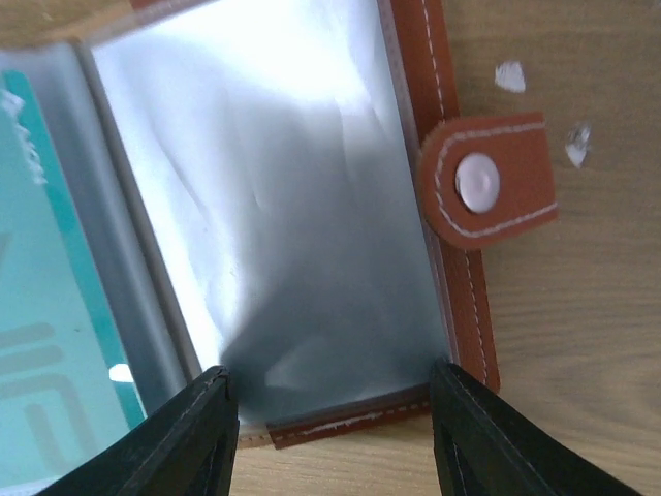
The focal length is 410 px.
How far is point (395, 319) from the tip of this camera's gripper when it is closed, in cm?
2.2

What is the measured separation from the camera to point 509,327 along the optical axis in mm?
98

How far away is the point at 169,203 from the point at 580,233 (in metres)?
0.095

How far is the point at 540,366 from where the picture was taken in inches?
3.92

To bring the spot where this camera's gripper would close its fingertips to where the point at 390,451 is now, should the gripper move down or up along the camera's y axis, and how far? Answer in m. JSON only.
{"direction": "down", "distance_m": 0.019}

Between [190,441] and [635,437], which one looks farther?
[635,437]

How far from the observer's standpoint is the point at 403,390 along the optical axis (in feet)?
0.322

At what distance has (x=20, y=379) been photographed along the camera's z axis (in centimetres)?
9.0

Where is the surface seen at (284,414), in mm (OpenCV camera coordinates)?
(-12, 41, 100)

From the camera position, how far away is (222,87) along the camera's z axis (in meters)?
0.085

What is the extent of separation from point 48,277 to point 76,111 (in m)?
0.036

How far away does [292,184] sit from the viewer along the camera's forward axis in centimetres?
8.9

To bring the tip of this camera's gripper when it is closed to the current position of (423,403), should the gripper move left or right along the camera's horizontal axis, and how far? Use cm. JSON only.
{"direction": "right", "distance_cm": 2.2}

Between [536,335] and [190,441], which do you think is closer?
[190,441]

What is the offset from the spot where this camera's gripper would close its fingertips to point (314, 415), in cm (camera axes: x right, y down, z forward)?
(-0.5, 0.8, 0.4)

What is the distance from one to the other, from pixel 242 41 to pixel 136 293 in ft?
0.195

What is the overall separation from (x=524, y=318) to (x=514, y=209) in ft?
0.094

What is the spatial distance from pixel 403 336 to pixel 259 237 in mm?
41

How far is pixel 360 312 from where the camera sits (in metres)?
0.095

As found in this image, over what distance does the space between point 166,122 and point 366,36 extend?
4.6 centimetres

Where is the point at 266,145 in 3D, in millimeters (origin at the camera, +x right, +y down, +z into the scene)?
(-14, -23, 88)

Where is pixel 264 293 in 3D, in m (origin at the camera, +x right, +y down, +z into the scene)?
(-0.016, 0.010, 0.094)

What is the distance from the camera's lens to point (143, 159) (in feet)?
0.290

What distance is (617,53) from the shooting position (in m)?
0.086
